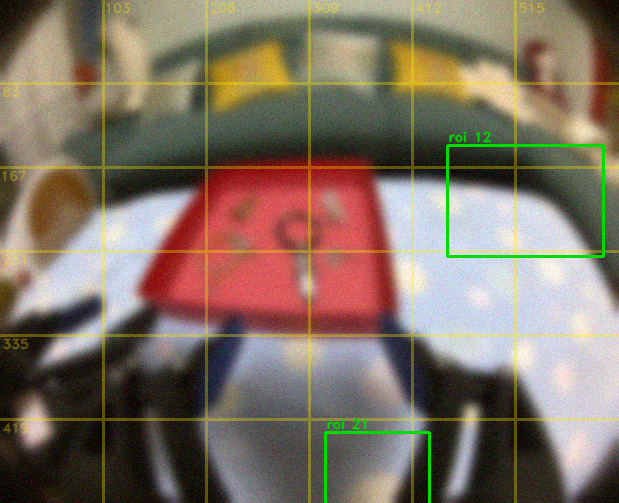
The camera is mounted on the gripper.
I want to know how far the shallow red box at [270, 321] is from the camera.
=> ~189 mm
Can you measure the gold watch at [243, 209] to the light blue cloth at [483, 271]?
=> ~325 mm
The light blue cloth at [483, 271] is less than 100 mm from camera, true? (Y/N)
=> N
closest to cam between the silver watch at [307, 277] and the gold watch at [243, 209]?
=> The silver watch
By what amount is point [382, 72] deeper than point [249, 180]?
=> ~583 mm
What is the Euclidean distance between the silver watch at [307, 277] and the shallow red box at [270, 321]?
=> ~58 mm
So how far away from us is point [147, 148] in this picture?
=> ~815 mm
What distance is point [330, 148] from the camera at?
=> ~809 mm
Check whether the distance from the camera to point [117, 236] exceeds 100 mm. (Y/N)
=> Y
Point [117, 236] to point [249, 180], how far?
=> ~273 mm
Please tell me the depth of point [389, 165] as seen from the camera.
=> ~951 mm
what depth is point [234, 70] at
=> ~917 mm
